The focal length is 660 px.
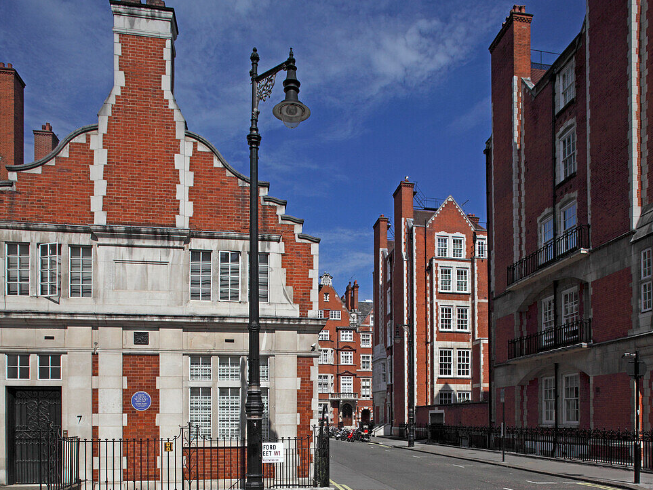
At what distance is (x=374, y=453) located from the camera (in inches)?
1329

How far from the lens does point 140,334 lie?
16.8 meters

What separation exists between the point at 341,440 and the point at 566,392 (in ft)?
105

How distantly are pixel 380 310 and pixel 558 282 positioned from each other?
36.4 metres

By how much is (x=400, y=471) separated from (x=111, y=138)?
46.7 ft

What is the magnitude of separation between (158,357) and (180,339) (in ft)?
2.29

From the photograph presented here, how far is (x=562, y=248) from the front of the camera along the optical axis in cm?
2932

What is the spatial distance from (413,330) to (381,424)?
14.1 m

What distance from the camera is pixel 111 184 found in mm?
17405

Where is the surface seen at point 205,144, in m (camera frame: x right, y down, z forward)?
(-3.29, -2.75, 18.05)

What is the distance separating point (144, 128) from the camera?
1773 cm

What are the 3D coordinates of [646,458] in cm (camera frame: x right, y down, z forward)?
(1040, 693, 2124)

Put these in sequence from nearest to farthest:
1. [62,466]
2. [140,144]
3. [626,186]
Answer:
1. [62,466]
2. [140,144]
3. [626,186]

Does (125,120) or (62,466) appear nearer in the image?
(62,466)

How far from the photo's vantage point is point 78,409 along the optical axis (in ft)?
53.4

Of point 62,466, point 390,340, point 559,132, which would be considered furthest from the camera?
point 390,340

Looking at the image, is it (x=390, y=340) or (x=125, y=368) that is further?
(x=390, y=340)

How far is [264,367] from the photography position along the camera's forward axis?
56.9ft

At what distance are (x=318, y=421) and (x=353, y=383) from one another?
60.0 meters

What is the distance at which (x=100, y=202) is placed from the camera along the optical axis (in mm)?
17270

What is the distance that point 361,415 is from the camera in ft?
254

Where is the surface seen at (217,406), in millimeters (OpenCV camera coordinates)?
(-2802, 4137, 17000)
